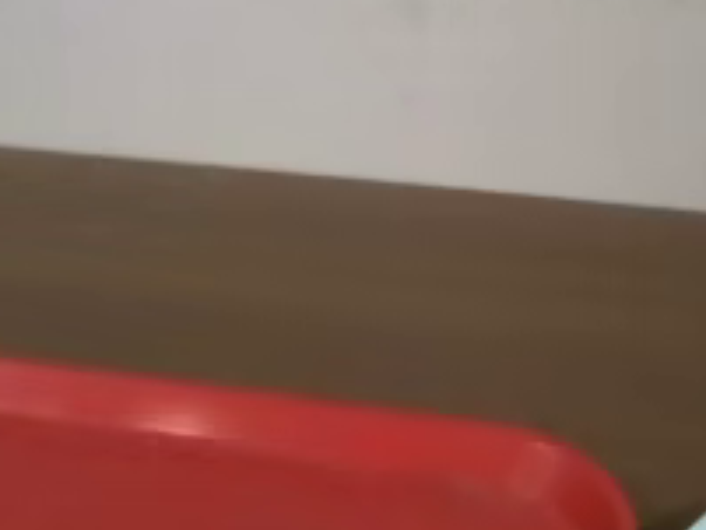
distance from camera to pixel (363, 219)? about 59.4 centimetres
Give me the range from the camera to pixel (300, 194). about 61.9 centimetres
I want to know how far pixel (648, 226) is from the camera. about 59.4 centimetres
